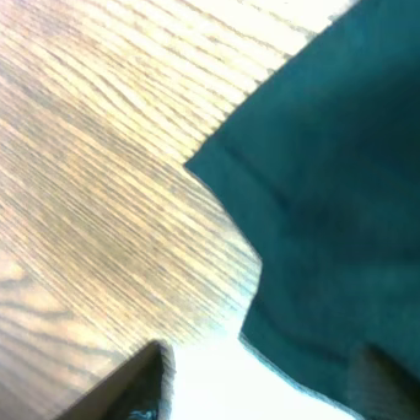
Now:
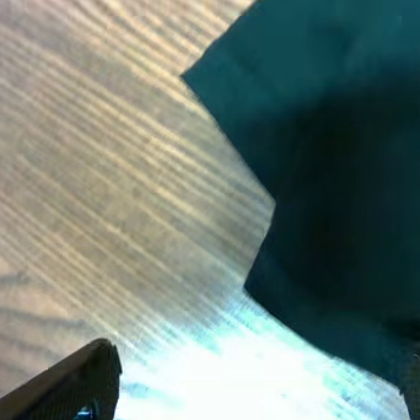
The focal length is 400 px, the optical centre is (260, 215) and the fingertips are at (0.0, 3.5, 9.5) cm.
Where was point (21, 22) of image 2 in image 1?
[61, 108]
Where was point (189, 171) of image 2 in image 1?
[196, 235]
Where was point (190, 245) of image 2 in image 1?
[199, 295]
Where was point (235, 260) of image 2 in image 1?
[235, 310]
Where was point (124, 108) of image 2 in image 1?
[143, 181]
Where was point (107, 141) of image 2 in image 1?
[131, 207]
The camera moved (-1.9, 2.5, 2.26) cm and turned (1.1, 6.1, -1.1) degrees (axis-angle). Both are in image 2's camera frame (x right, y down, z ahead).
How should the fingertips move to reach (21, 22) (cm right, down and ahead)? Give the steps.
In image 1: (61, 108)
Lens distortion: small
With the camera's turn undone = (61, 108) rotated by (-1.1, -6.1, 1.1) degrees = (8, 105)
Disparity in y = 105 - 22 = 83 px
Pixels from centre = 105 - 215 = -110 px
Depth = (focal length × move down - pixels from centre × move ahead) / disparity = (400 × 2.5 - (-110) × 2.26) / 83 = (1000 - (-248.6)) / 83 = 1248.6 / 83 = 15.0 cm
Right of the camera ≈ -9.1 cm
Down from the camera ≈ -7.4 cm
Offset = (right, down, depth) - fingertips = (-9.1, -7.4, 15.0) - (0.0, 3.5, 9.5) = (-9.1, -10.9, 5.5) cm
If I closed now, would that point be between the fingertips? no
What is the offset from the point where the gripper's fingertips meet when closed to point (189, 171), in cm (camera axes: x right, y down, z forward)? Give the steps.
In image 1: (196, 235)
Lens distortion: small
With the camera's turn undone = (196, 235) rotated by (-1.1, -6.1, 1.1) degrees = (151, 242)
Disparity in y = 242 - 171 = 71 px
Pixels from centre = 242 - 215 = 27 px
Depth = (focal length × move down - pixels from centre × move ahead) / disparity = (400 × 2.5 - 27 × 2.26) / 71 = (1000 - 61.02) / 71 = 938.98 / 71 = 13.2 cm
Right of the camera = (x - centre x) × depth / focal length = (189 - 260) × 13.2 / 400 = -2.3 cm
Down from the camera = (y - centre y) × depth / focal length = (171 - 215) × 13.2 / 400 = -1.5 cm
Offset = (right, down, depth) - fingertips = (-2.3, -1.5, 13.2) - (0.0, 3.5, 9.5) = (-2.3, -5.0, 3.7) cm
If I closed now, would that point be between the fingertips? no
